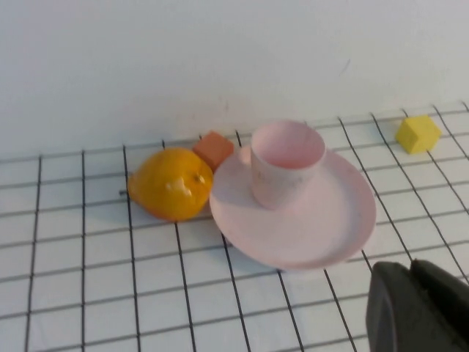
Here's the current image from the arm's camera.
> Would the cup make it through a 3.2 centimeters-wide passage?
No
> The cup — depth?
51.0 centimeters
